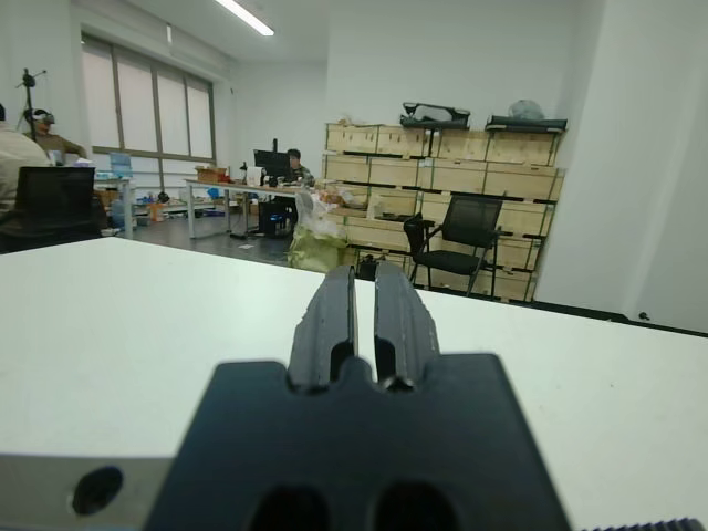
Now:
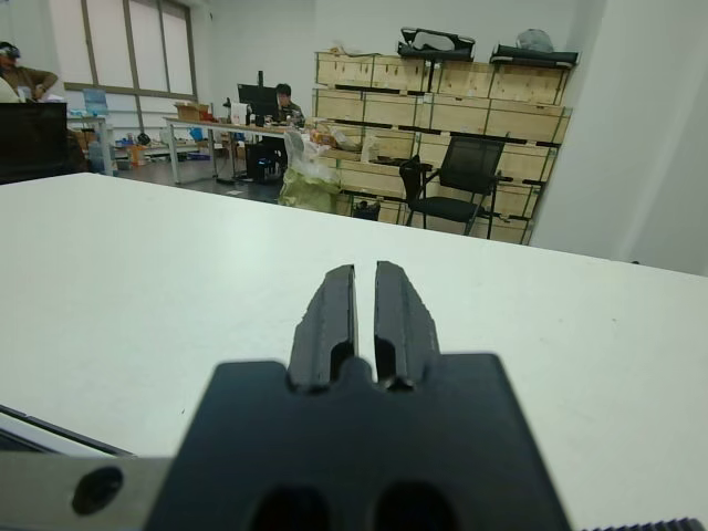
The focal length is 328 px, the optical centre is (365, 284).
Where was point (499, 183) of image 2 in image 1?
[500, 237]
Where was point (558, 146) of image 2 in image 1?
[554, 203]
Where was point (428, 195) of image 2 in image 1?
[432, 248]
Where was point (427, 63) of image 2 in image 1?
[427, 132]
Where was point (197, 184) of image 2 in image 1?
[211, 238]
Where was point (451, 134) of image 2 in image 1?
[452, 193]
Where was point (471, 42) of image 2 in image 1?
[467, 113]
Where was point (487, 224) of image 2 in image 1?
[490, 276]
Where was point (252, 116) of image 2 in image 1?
[266, 178]
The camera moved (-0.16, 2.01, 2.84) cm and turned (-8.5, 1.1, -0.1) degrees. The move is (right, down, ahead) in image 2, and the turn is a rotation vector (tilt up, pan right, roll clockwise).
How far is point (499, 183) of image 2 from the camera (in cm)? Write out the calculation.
In image 1: (500, 237)
Lens distortion: small
With the camera's turn undone = (500, 237) rotated by (8.5, -1.1, 0.1) degrees = (497, 187)
Disparity in y = 187 - 183 = 4 px, too small to triangulate
Depth ≈ 242.5 cm
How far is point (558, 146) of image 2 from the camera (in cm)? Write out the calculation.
In image 1: (554, 203)
Lens distortion: small
With the camera's turn undone = (554, 203) rotated by (8.5, -1.1, 0.1) degrees = (555, 151)
Disparity in y = 151 - 146 = 5 px, too small to triangulate
Depth ≈ 225.0 cm
